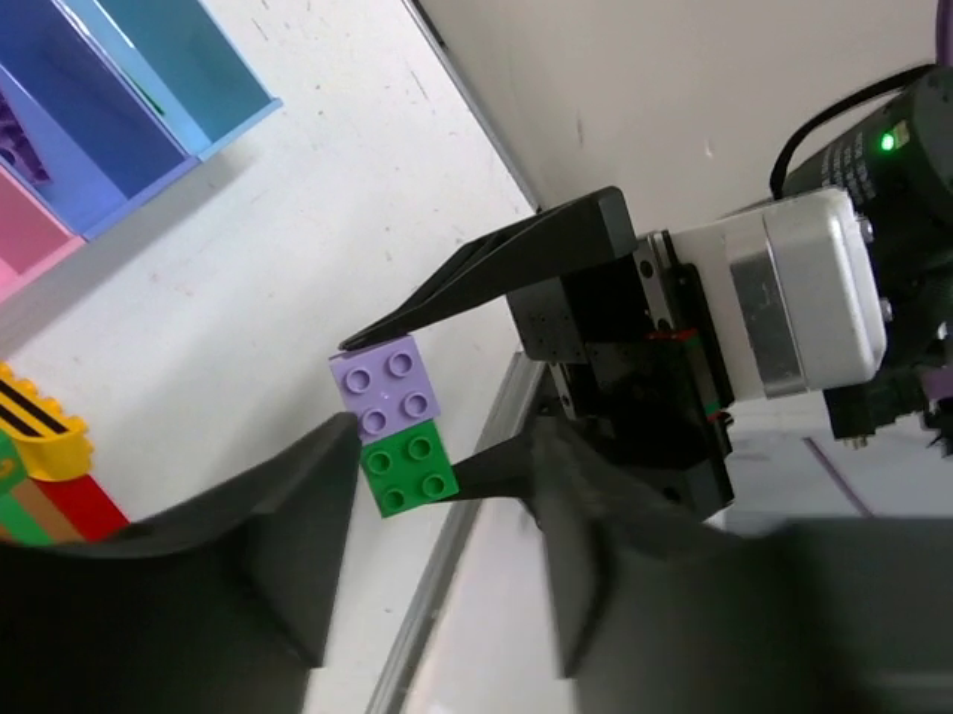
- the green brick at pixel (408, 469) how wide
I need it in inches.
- Just about 1.2 in.
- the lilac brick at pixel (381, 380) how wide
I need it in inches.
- Just about 1.2 in.
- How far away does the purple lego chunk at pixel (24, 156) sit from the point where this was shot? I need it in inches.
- I'd estimate 11.3 in.
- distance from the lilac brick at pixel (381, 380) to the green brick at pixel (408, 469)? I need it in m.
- approx 0.037 m
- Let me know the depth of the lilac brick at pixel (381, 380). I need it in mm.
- The camera is 213 mm from the lilac brick at pixel (381, 380).
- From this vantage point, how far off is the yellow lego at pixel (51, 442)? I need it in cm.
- 24.5 cm or so.
